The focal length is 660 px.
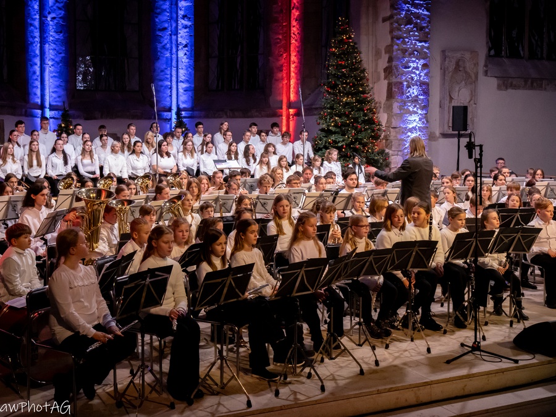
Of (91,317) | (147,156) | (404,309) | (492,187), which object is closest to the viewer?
(91,317)

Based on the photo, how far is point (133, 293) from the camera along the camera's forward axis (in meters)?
4.78

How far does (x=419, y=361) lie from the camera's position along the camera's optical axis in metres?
6.13

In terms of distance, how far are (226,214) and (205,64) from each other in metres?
10.2

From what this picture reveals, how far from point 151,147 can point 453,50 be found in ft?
26.2

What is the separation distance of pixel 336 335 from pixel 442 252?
192 centimetres

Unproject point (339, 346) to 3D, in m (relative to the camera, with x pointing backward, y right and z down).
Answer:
(-6.43, 0.60, 1.34)

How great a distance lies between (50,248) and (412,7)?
1160cm

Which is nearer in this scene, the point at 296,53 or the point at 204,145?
the point at 204,145

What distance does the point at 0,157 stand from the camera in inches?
501

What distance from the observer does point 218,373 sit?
5.77 m

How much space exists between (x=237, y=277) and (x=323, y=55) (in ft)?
45.6

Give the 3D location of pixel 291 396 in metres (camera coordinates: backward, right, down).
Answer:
(-5.28, 0.11, 1.51)

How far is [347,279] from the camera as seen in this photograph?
6.23m

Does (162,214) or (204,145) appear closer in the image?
(162,214)

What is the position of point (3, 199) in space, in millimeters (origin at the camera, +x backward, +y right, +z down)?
(-8266, -3438, -116)

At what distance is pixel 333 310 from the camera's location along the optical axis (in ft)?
20.2

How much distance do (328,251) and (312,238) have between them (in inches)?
22.3

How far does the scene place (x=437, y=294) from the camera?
343 inches

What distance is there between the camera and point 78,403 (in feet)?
16.7

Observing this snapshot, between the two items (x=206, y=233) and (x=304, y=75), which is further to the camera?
(x=304, y=75)

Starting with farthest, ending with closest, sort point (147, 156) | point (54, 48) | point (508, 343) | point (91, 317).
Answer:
point (54, 48) > point (147, 156) > point (508, 343) > point (91, 317)

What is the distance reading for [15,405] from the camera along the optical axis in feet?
16.4
